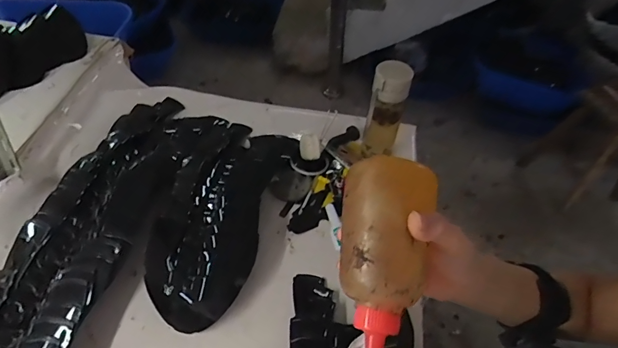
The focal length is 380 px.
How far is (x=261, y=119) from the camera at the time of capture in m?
0.90

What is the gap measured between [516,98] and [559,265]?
0.66 m

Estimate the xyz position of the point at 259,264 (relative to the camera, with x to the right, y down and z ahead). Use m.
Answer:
(-0.086, 0.158, 0.668)

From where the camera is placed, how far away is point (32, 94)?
78.1cm

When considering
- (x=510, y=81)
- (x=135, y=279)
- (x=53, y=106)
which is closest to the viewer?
(x=135, y=279)

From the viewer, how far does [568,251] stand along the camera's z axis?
144.6 centimetres

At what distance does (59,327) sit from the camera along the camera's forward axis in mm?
522

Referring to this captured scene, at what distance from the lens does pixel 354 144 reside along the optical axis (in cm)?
84.0

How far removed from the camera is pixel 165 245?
628mm

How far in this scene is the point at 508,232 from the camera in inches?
58.20

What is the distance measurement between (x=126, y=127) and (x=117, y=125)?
2.0 centimetres

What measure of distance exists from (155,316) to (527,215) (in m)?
1.43

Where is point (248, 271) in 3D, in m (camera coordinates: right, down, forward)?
(-0.100, 0.162, 0.638)

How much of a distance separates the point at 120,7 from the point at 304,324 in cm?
124.3

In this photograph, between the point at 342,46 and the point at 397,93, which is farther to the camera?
the point at 342,46

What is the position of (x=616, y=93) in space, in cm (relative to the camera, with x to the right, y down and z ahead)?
(106.0, -27.7, 132.5)

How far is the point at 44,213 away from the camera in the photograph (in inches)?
24.73

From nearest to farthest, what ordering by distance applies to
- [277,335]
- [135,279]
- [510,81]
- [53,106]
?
[277,335] < [135,279] < [53,106] < [510,81]

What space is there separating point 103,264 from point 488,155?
60.83 inches

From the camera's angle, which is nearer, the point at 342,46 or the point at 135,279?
the point at 135,279

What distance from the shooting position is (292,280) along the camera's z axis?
649 millimetres

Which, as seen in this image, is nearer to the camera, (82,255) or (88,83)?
(82,255)

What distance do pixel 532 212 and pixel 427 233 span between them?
4.925 ft
